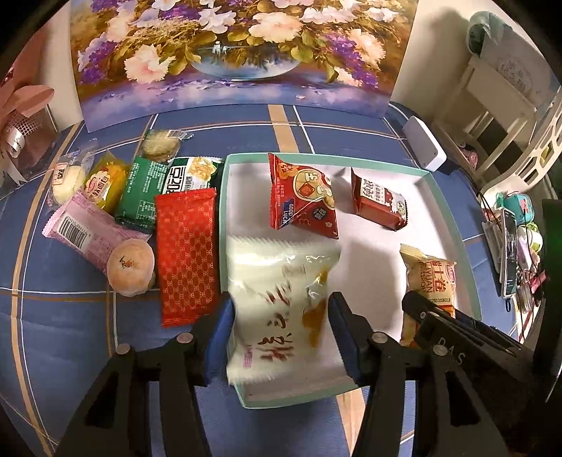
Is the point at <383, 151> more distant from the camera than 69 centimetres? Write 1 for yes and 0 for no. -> 0
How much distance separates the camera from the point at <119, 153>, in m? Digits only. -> 0.232
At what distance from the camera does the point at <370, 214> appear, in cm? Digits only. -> 22.4
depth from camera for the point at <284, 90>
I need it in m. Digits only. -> 0.298
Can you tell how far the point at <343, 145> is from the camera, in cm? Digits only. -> 29.1
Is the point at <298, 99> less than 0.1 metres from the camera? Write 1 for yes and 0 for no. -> 0
